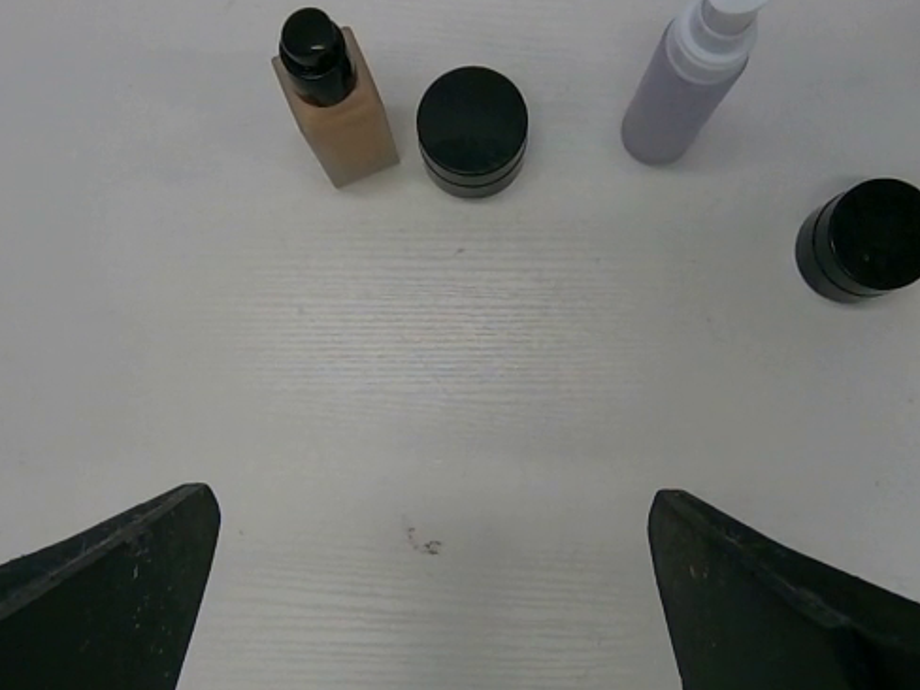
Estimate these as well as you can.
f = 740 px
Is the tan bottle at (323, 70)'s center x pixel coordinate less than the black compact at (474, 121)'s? Yes
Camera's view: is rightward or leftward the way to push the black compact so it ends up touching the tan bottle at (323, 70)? Leftward
